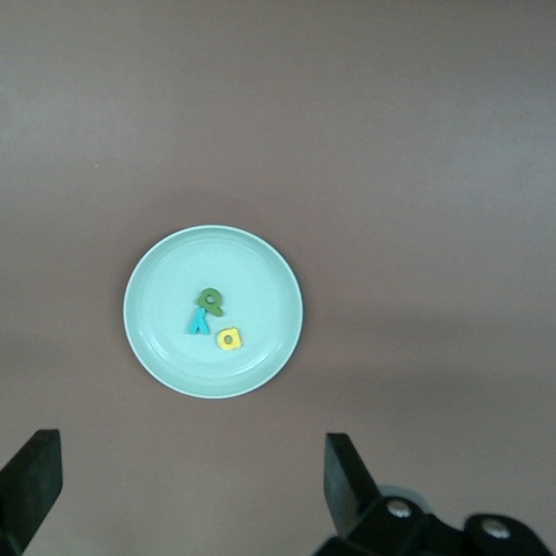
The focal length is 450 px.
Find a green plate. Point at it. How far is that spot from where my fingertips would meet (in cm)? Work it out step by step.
Where the fingertips would meet: pixel (196, 443), depth ≈ 16.4 cm
Green plate: pixel (227, 260), depth ≈ 50.7 cm
Ahead = object depth - fingertip depth = 50.7 - 16.4 = 34.3 cm
Right of the fingertips ≈ 1.2 cm
Down from the fingertips ≈ -8.2 cm
Distance = sqrt(ahead^2 + right^2 + down^2) = sqrt(34.3^2 + 1.2^2 + (-8.2)^2) = 35.3 cm
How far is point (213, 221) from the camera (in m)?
0.51
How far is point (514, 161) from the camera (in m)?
0.49
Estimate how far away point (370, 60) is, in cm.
47.2
